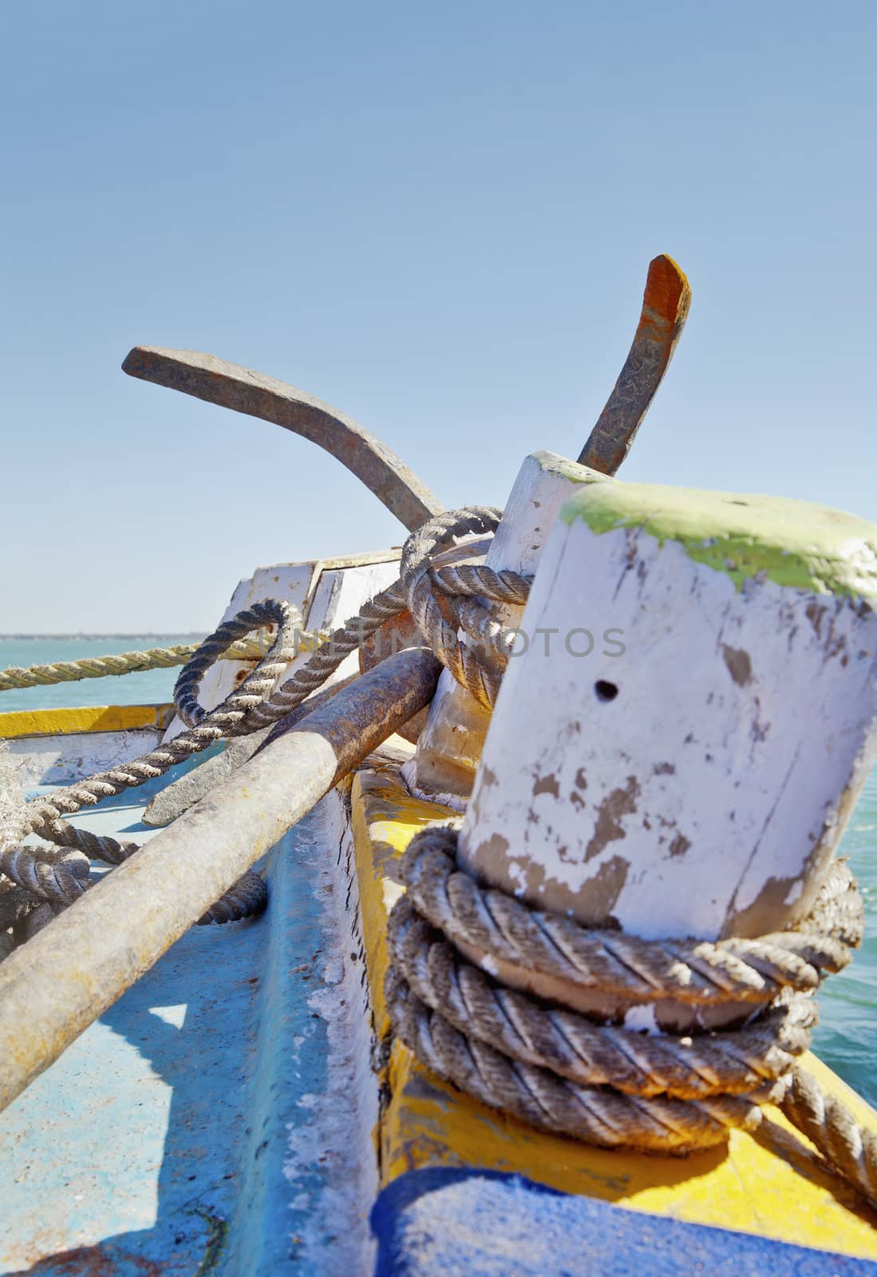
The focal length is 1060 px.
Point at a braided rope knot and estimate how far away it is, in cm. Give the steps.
Pixel: (462, 600)
Opposite edges: (442, 516), (487, 708)
Size in the image = √((487 - 442)² + (708 - 516)²) = 197 px
True size ≈ 15.7 cm
Depth = focal length × true size / size in the image = 1060 × 15.7 / 197 = 84.5 cm
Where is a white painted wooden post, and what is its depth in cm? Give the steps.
Pixel: (516, 555)
Opposite edges: (432, 789), (557, 455)
Size in the image = √((557 - 432)² + (789 - 455)²) = 357 px
True size ≈ 28.5 cm
Depth = focal length × true size / size in the image = 1060 × 28.5 / 357 = 84.6 cm
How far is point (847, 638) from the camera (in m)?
0.46
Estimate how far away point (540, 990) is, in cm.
49.6
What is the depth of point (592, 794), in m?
0.48
